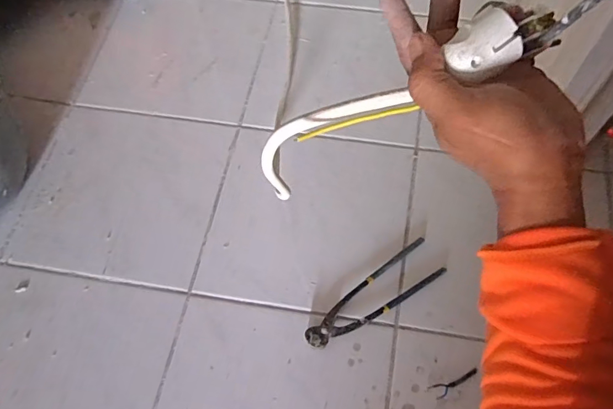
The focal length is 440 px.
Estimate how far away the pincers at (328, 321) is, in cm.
62.5
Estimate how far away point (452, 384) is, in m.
0.574
